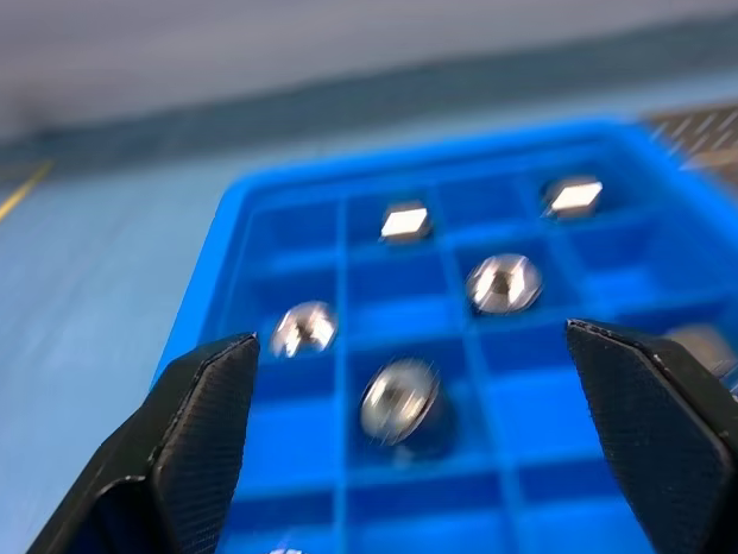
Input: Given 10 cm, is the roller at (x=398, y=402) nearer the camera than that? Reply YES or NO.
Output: NO.
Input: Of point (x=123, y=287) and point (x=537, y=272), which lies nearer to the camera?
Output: Point (x=537, y=272).
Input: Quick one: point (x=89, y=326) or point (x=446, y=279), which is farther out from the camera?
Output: Point (x=89, y=326).
